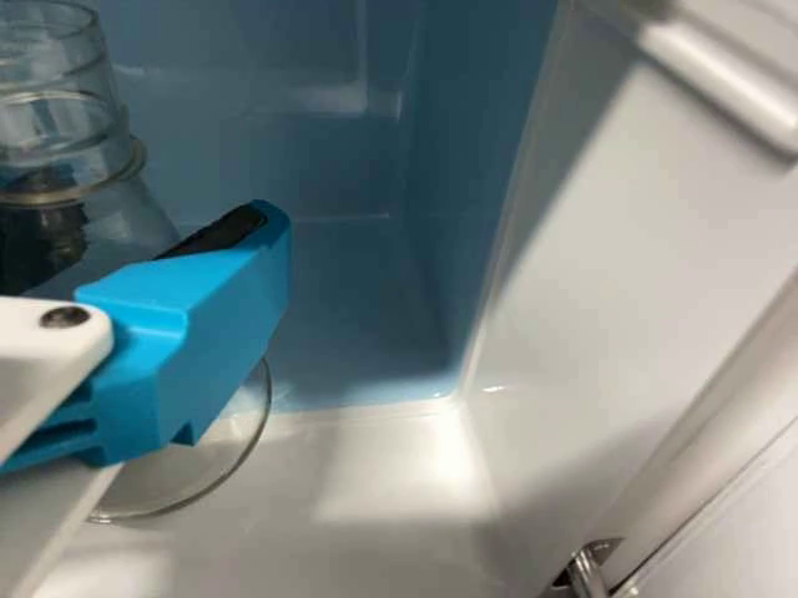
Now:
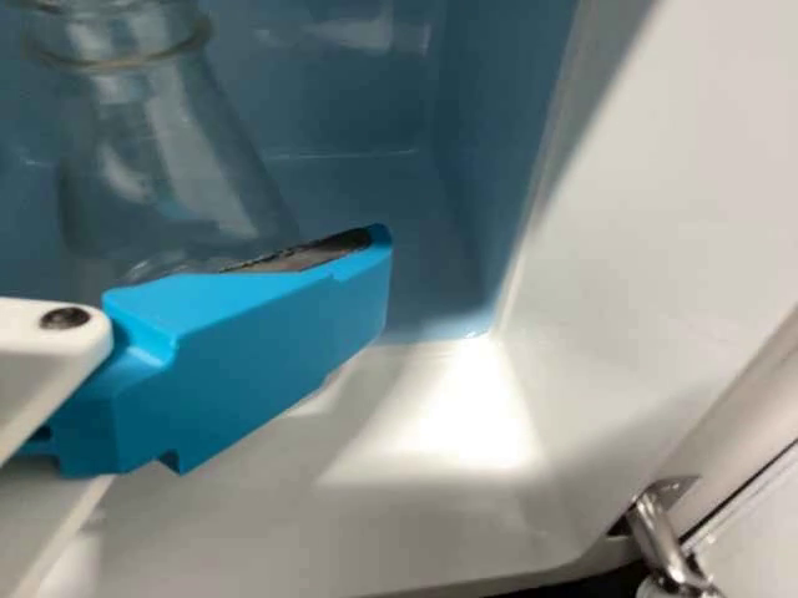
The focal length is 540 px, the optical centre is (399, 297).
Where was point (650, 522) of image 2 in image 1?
[585, 576]
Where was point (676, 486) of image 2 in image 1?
[606, 545]
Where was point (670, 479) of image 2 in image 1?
[600, 540]
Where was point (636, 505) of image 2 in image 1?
[575, 560]
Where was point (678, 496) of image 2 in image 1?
[609, 554]
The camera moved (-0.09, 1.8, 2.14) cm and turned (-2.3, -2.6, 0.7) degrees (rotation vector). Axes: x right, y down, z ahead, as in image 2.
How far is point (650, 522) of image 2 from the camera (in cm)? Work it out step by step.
In image 1: (585, 576)
Lens distortion: small
Without the rotation = (585, 576) rotated by (2.3, 2.6, -0.7) degrees = (612, 551)
Parallax in x = 612 - 650 = -38 px
Pixels from centre = 612 - 399 = 213 px
Depth = (focal length * move right - pixels from centre * move ahead) / parallax = (540 * (-0.09) - 213 * 2.14) / (-38) = (-48.6 - 455.82) / (-38) = -504.42 / (-38) = 13.3 cm
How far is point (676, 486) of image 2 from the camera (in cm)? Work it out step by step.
In image 1: (606, 545)
Lens distortion: small
Without the rotation = (606, 545) rotated by (2.3, 2.6, -0.7) degrees = (634, 521)
Parallax in x = 634 - 676 = -42 px
Pixels from centre = 634 - 399 = 235 px
Depth = (focal length * move right - pixels from centre * move ahead) / parallax = (540 * (-0.09) - 235 * 2.14) / (-42) = (-48.6 - 502.9) / (-42) = -551.5 / (-42) = 13.1 cm
